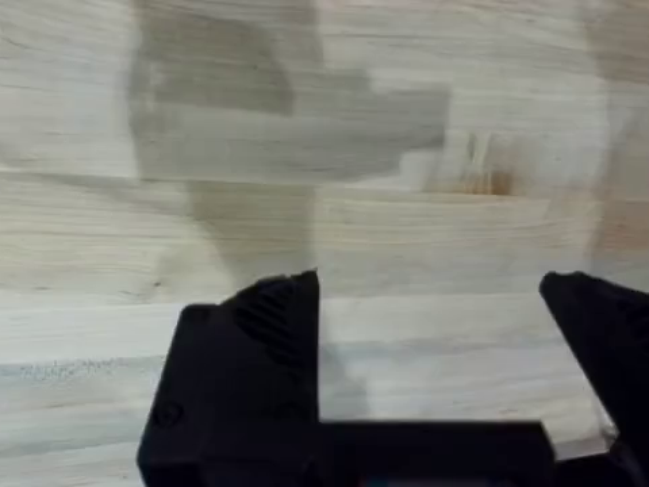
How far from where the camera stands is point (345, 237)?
351 millimetres

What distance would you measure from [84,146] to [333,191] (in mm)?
151

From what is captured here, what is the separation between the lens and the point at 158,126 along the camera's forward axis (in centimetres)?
27.7

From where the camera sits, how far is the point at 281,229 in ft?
1.09

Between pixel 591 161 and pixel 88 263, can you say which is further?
pixel 591 161

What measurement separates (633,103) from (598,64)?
0.05 meters

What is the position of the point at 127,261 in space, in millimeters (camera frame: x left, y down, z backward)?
(126, 12, -314)

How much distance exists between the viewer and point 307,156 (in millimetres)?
311

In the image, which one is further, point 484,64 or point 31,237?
point 484,64

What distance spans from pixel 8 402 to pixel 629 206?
0.51 meters

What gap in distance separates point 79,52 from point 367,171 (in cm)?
17.9

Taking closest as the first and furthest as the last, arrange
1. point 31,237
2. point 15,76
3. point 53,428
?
point 15,76 < point 31,237 < point 53,428

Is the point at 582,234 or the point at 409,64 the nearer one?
the point at 409,64

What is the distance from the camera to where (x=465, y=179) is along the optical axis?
0.35 m

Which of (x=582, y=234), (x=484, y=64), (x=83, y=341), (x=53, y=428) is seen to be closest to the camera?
(x=484, y=64)

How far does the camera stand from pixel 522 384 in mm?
510

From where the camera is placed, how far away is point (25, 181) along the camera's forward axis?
272 millimetres

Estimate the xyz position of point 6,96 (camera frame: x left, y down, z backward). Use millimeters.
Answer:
(161, -74, -248)

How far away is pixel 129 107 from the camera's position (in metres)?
0.27

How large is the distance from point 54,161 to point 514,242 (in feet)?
1.09

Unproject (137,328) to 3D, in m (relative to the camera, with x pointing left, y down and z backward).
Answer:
(0.131, 0.059, -0.342)

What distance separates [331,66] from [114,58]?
0.12 metres

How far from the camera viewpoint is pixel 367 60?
0.956ft
